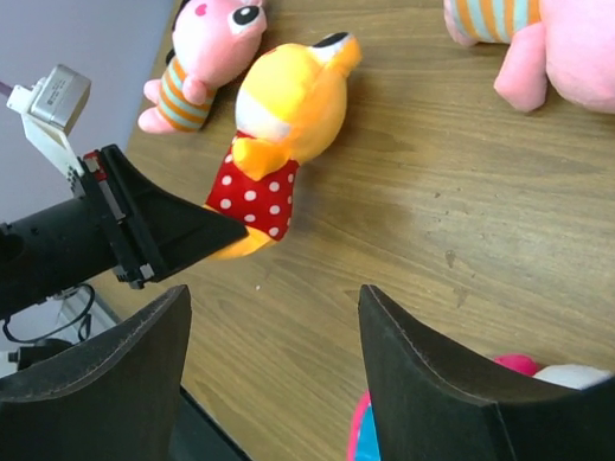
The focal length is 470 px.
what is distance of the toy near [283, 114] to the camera Around 35.3 cm.
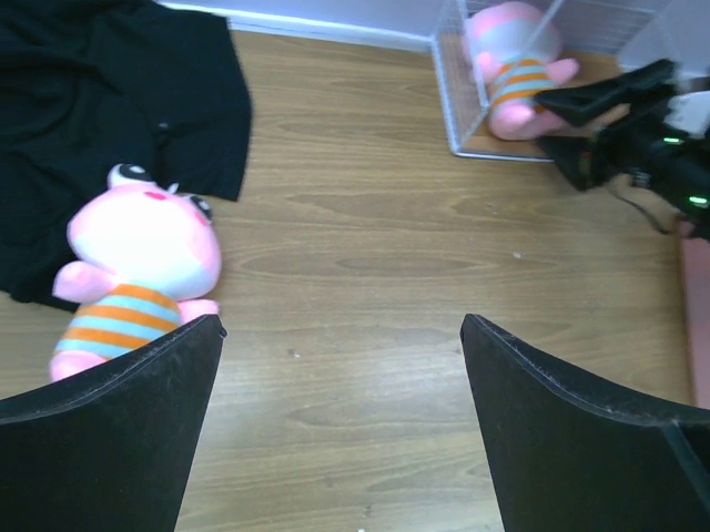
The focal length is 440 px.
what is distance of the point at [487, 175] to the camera Around 53.3 cm.
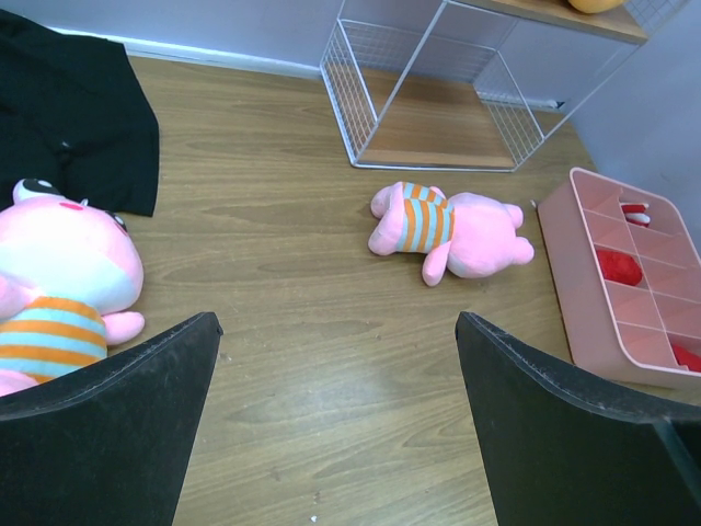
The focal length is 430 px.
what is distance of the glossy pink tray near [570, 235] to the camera Around 61.2 cm.
